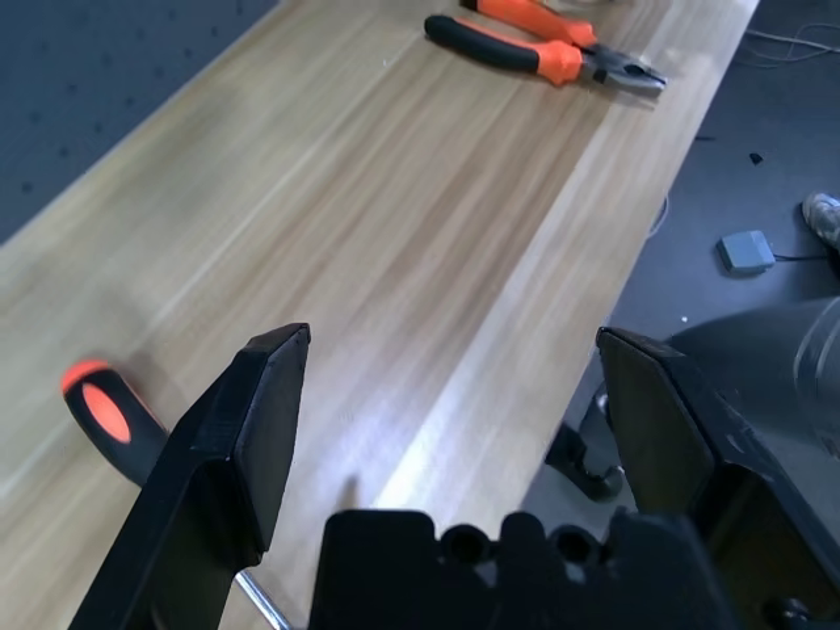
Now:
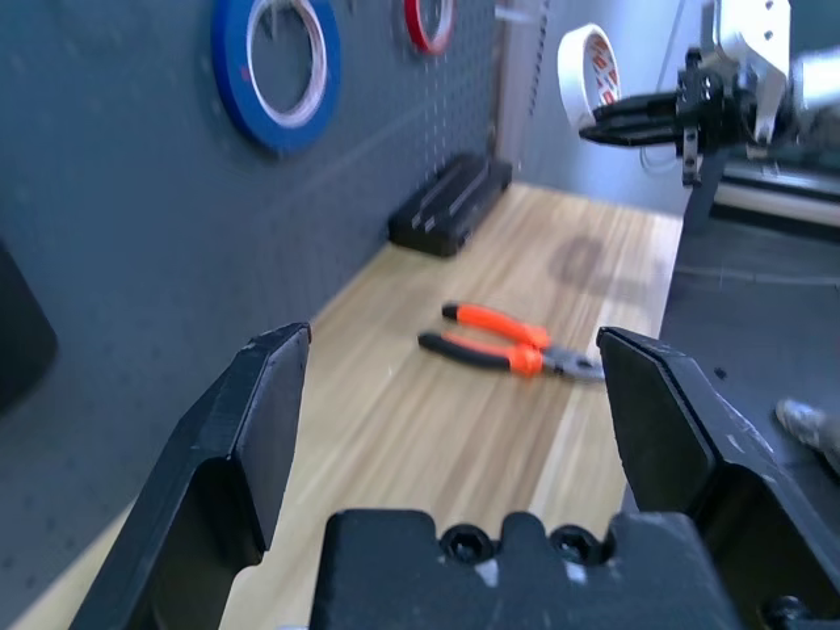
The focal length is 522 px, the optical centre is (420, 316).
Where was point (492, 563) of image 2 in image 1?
on the gripper
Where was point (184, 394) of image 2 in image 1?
[111, 52]
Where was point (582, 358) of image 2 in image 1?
[632, 64]
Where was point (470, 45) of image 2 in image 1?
out of view
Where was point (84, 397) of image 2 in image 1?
out of view
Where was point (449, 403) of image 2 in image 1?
[456, 106]
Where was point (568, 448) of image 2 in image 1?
[596, 169]
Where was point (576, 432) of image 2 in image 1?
[609, 153]
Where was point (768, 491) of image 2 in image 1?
on the gripper
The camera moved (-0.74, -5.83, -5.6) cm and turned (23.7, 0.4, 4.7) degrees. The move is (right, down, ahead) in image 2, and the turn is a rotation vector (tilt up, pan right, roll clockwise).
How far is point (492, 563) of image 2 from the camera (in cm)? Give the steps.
Same point in image 1: it moves with the camera, so can't triangulate
Estimated depth ≈ 5.8 cm
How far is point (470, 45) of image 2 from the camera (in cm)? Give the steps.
Same point in image 1: out of view, so can't triangulate
Estimated depth ≈ 62.5 cm
